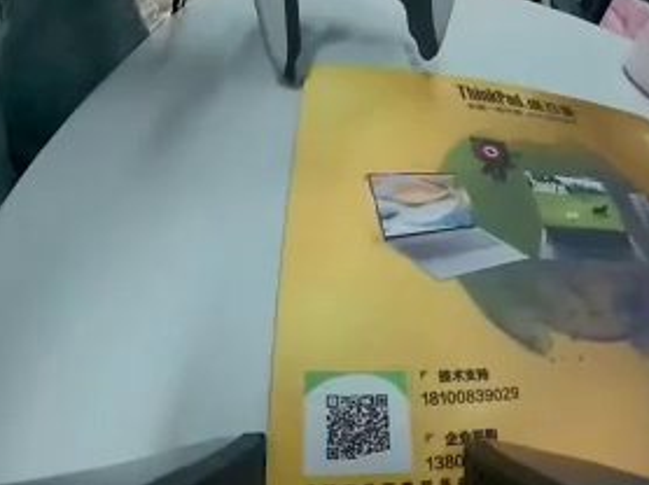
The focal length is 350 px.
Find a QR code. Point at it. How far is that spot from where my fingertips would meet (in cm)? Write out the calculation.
Where the fingertips would meet: pixel (348, 437), depth: about 10.7 cm
QR code: pixel (356, 418), depth: about 11.5 cm
Ahead = object depth - fingertip depth = 11.5 - 10.7 = 0.8 cm
Right of the fingertips: about 0.2 cm
Down from the fingertips: about -0.3 cm
Straight-line distance = sqrt(ahead^2 + right^2 + down^2) = sqrt(0.8^2 + 0.2^2 + (-0.3)^2) = 0.9 cm
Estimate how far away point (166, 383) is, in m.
0.114
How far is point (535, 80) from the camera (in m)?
0.235
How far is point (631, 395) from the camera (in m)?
0.127
